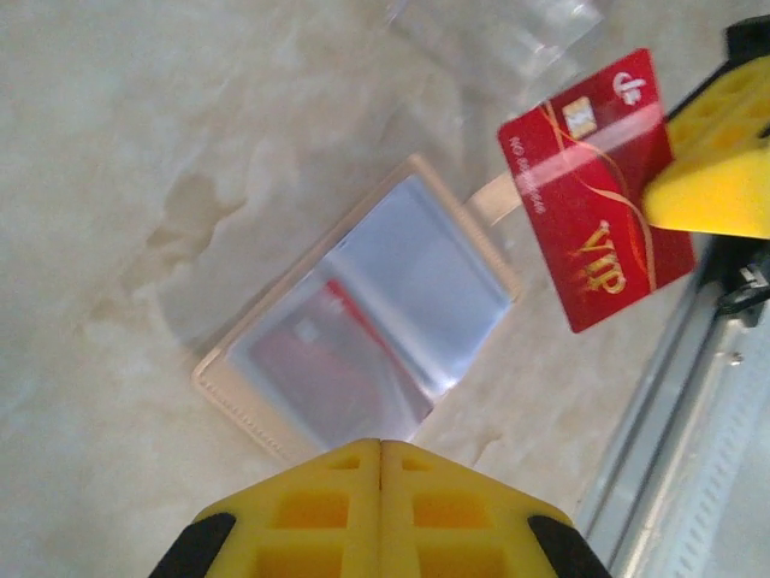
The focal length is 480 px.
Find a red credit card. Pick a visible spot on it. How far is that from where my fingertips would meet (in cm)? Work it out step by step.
Where the fingertips would meet: at (381, 465), depth ≈ 9.4 cm
Red credit card: at (584, 153), depth ≈ 15.4 cm
Forward = object depth - fingertip depth = 15.4 - 9.4 = 6.0 cm
Right of the fingertips ≈ 6.7 cm
Down from the fingertips ≈ -8.0 cm
Total distance = √(forward² + right² + down²) = √(6.0² + 6.7² + (-8.0)²) = 12.0 cm
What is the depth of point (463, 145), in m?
0.276
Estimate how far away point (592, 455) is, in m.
0.302
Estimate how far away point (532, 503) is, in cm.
6.7
